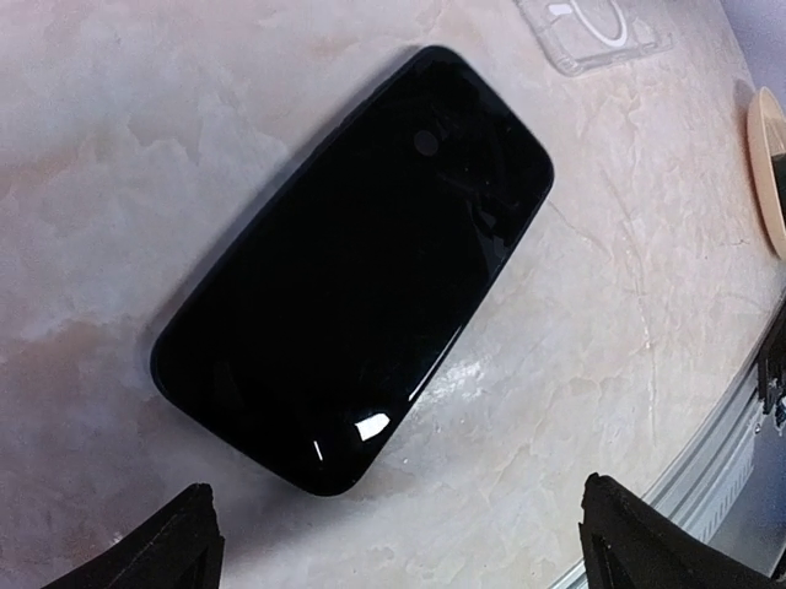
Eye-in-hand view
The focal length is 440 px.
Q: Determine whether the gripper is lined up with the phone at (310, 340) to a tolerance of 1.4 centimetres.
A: no
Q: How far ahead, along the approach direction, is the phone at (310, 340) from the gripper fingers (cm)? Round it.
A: about 4 centimetres
